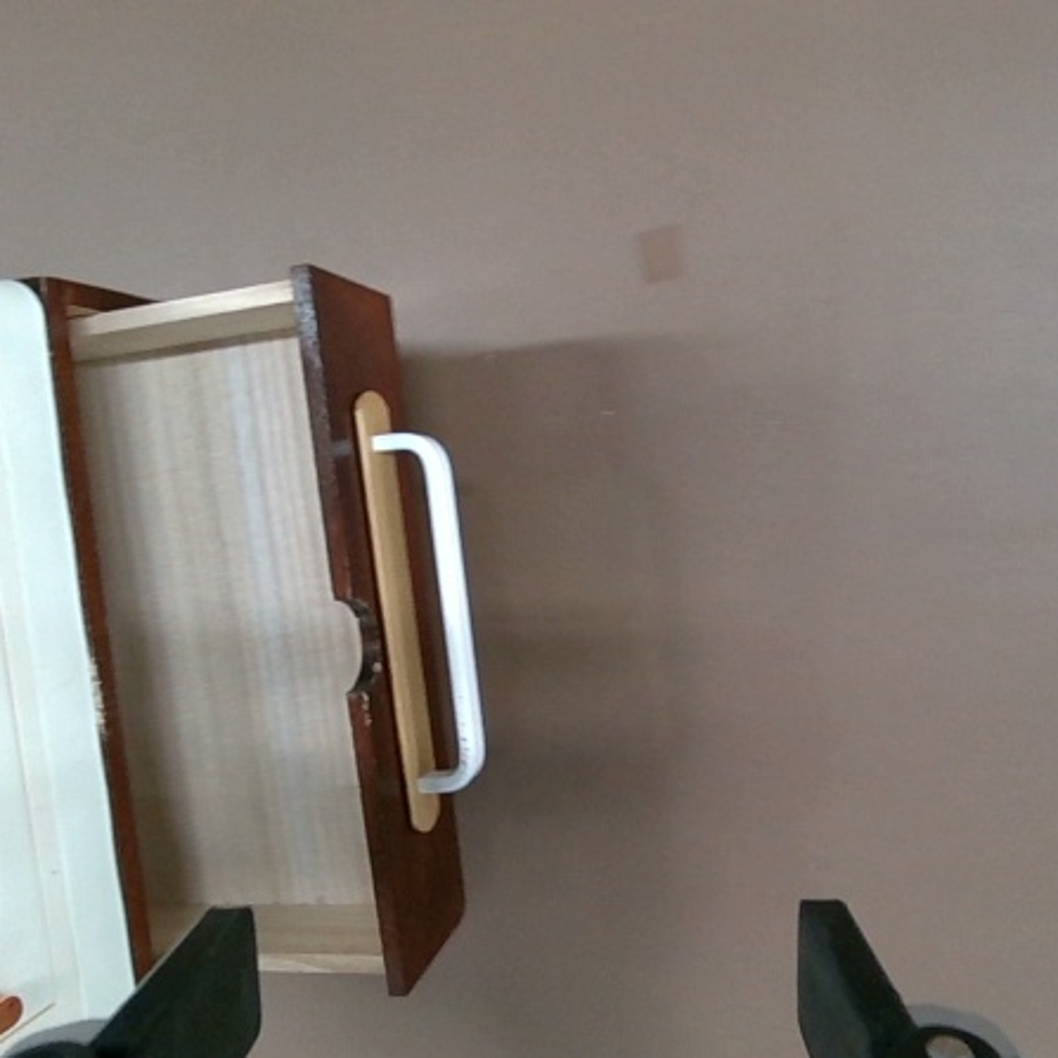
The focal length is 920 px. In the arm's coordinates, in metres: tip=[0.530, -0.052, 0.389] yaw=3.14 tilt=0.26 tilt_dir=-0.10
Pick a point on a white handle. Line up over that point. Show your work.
White handle: at (448, 607)
Spot straight below the gripper: (734, 577)
Gap right in the picture ≈ -0.116 m
Gap up in the picture ≈ 0.004 m
Picture right, in the arm's axes = (cos(yaw), sin(yaw)) = (cos(3.14), sin(3.14)) = (-1.000, 0.002)
Picture up, in the arm's axes = (-sin(yaw), cos(yaw)) = (-0.002, -1.000)
Move = gap right × picture right + gap up × picture up = -0.116 × (-1.000, 0.002) + 0.004 × (-0.002, -1.000) = (0.116, -0.004) m
Target = tip + move = (0.530, -0.052) + (0.116, -0.004) = (0.646, -0.056) m
Length of the move = √(0.116² + (-0.004)²) = 0.116 m
Lined up to begin with (within 0.02 m)? 0.116 ≥ 0.02, so no
